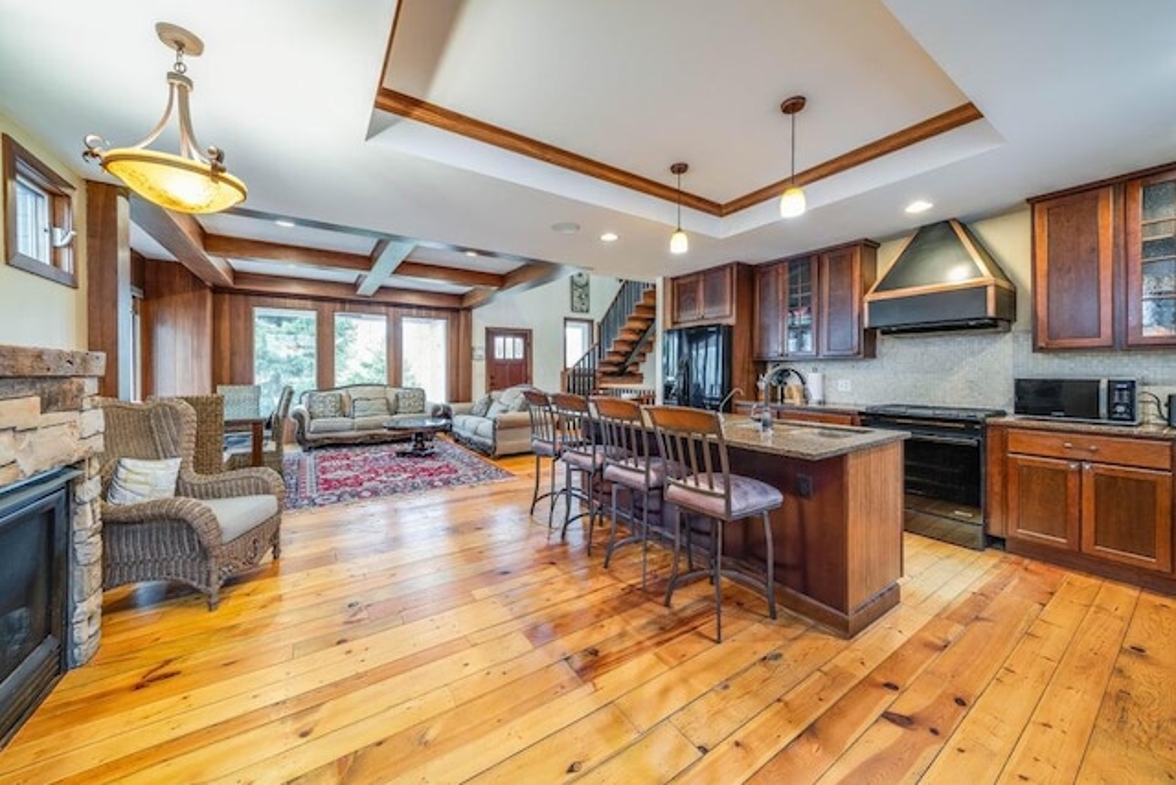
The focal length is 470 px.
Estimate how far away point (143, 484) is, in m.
2.424
